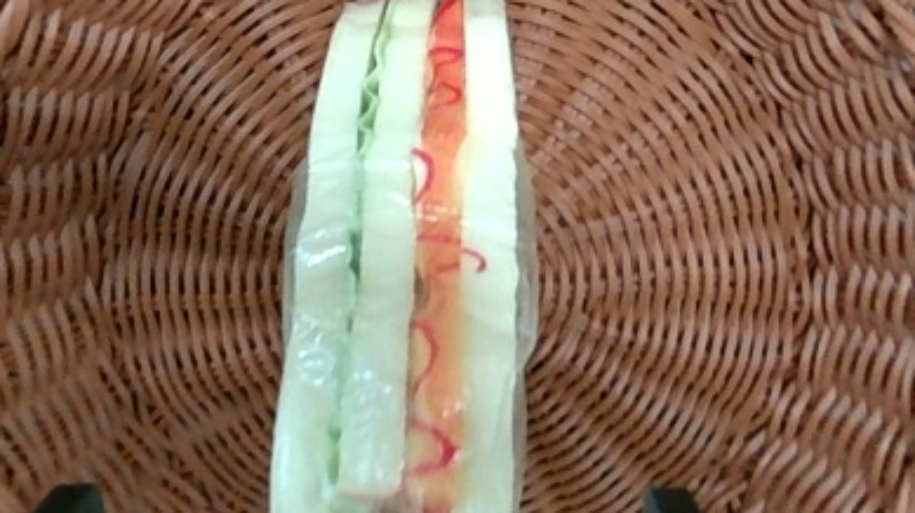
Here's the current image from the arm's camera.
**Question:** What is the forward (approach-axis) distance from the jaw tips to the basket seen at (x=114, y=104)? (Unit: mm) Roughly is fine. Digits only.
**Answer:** 119

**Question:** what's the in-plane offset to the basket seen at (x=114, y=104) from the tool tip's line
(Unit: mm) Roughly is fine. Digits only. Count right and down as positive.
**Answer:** [-86, -65]

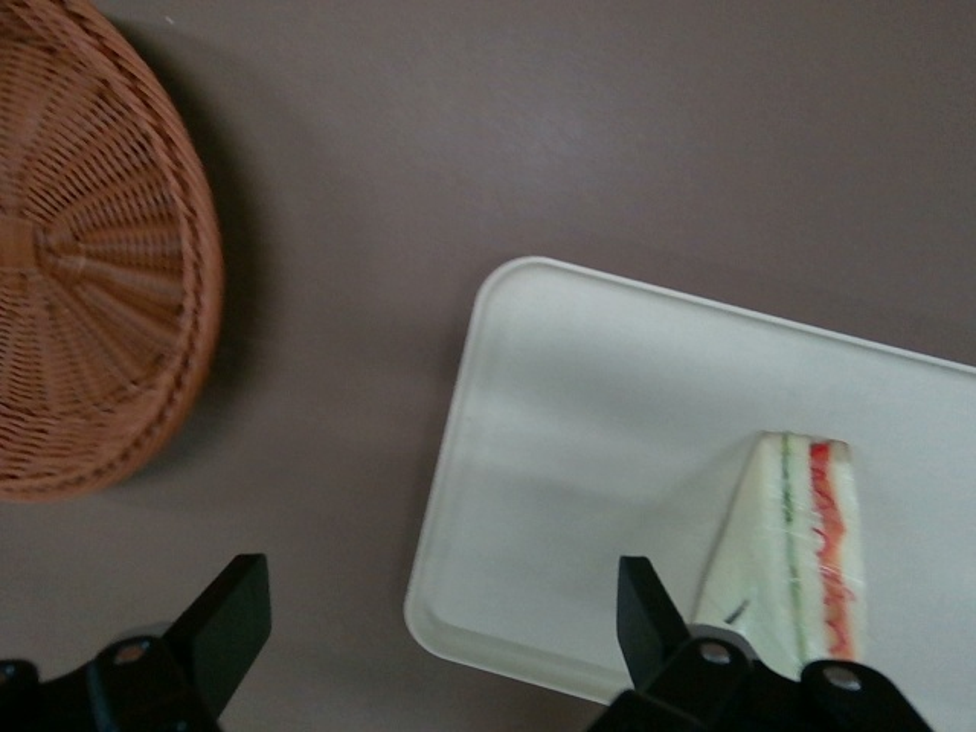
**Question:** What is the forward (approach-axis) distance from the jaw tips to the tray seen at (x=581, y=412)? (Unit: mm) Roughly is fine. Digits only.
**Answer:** 188

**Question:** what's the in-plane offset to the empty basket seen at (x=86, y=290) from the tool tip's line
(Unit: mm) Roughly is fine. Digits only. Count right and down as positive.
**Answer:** [-231, -70]

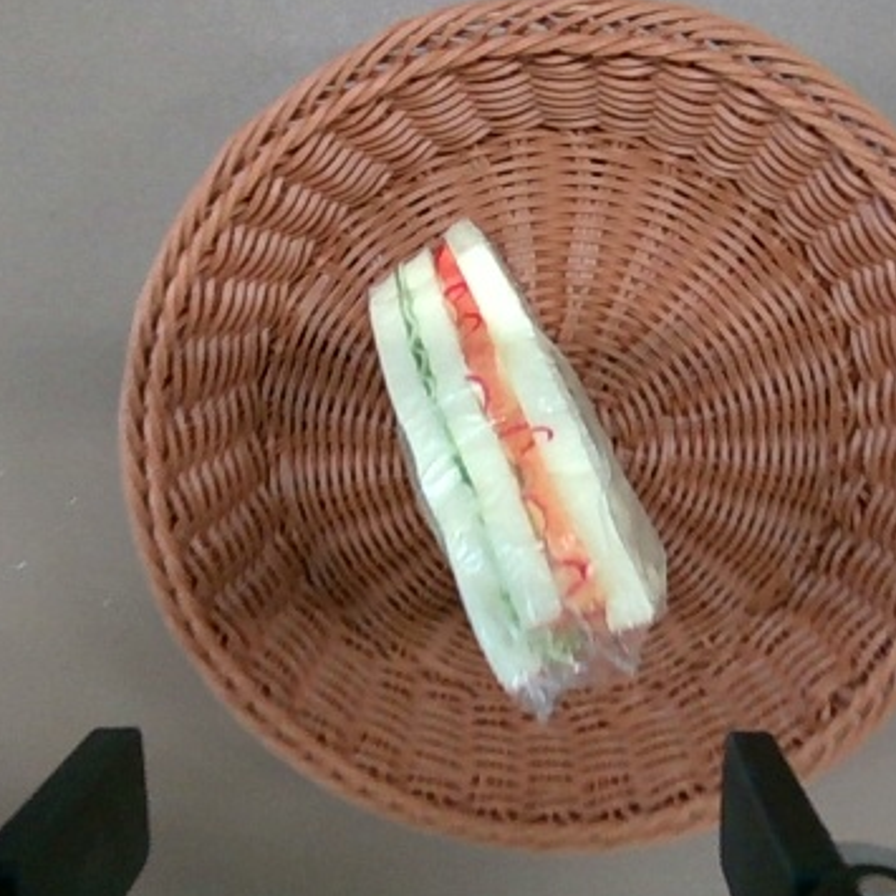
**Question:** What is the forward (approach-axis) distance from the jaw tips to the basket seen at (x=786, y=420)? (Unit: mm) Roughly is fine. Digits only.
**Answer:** 201

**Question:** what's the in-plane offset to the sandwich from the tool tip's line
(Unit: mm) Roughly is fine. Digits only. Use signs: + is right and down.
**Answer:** [+11, -24]

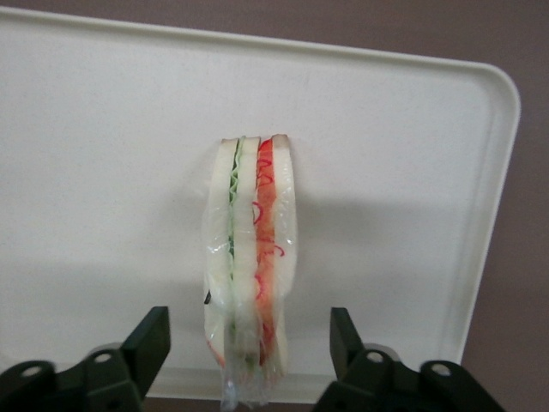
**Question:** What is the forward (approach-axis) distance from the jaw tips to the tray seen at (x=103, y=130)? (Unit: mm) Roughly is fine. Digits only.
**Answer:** 77

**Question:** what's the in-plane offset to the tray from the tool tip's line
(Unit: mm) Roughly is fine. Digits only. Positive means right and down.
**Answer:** [-105, -95]

